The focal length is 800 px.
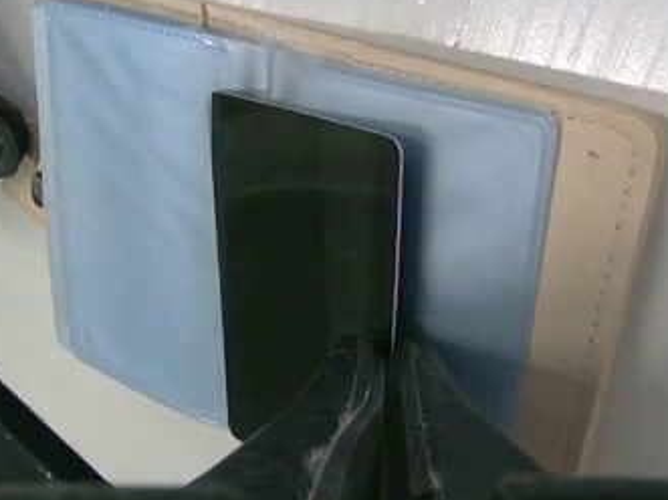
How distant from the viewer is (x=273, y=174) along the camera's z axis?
0.516 feet

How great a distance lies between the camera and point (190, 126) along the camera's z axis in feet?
0.56

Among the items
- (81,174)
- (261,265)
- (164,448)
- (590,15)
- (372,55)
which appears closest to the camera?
(590,15)

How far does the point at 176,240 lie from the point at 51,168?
0.141 feet

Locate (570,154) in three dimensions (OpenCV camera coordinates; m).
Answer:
(0.038, -0.015, 0.124)

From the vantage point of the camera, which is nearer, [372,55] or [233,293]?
[372,55]

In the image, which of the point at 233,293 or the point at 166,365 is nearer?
the point at 233,293

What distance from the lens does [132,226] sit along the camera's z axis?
7.50 inches

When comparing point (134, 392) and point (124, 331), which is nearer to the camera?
point (124, 331)

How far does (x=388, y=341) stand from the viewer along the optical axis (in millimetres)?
151

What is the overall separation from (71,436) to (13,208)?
0.08 metres

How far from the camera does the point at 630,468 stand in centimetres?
13.7

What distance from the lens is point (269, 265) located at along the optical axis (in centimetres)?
16.5

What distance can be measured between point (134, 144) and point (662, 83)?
0.12 meters

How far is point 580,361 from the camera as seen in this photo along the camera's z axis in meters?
0.13

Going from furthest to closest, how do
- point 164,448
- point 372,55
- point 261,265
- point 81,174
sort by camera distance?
point 164,448
point 81,174
point 261,265
point 372,55

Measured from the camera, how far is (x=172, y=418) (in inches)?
8.81

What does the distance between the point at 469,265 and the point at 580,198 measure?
2.3 cm

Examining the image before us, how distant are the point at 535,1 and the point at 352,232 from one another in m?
0.05

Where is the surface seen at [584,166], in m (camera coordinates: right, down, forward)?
(0.040, -0.013, 0.123)

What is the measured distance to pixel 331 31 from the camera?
0.500 ft

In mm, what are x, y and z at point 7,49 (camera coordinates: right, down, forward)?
(-89, -55, 223)

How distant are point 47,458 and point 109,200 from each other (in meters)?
0.13
